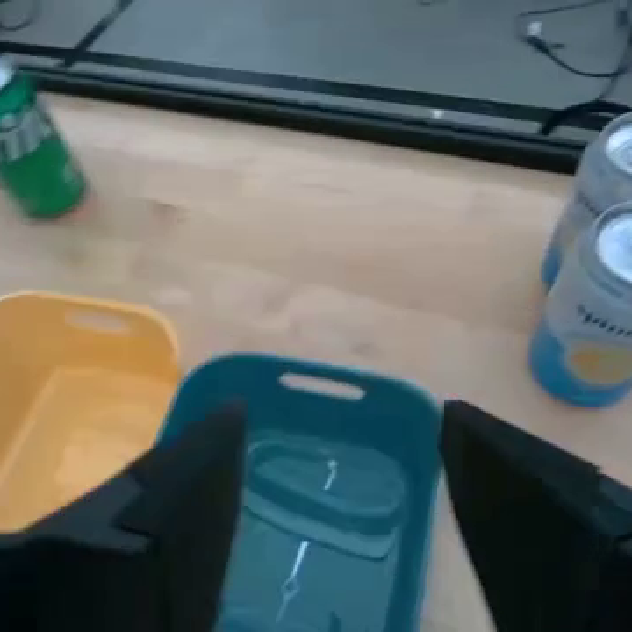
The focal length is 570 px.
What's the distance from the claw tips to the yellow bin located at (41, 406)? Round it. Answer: I'd put it at 35 cm.
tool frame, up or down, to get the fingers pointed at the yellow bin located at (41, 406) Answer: The gripper should go down.
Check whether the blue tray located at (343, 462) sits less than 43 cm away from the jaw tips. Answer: yep
